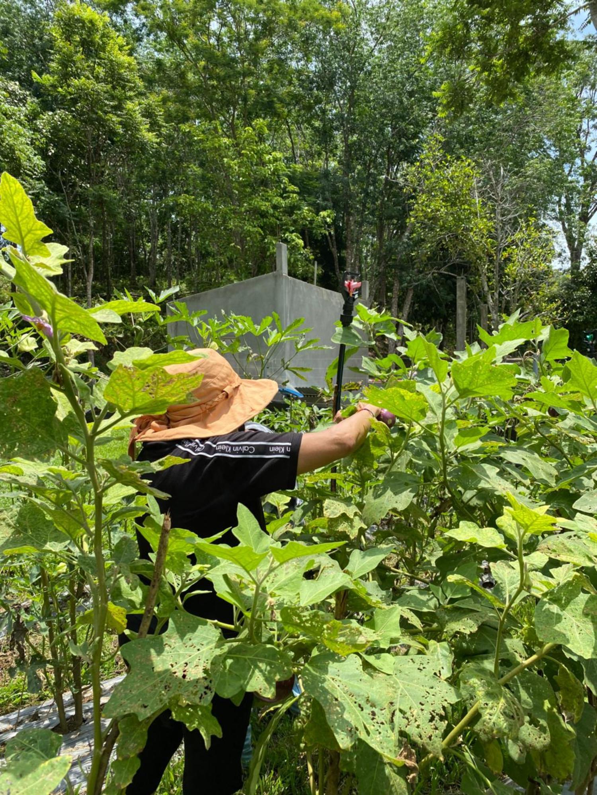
Of the two, the plant stem at (54, 652) and the black t-shirt at (219, 488), the one nearest the camera is the black t-shirt.
The width of the plant stem at (54, 652) is two centimetres.
The hat brim at (227, 412) appears at a camera distance of one hundred seventy-four centimetres.
Edge to edge, the black t-shirt at (219, 488) spans forty-three centimetres.
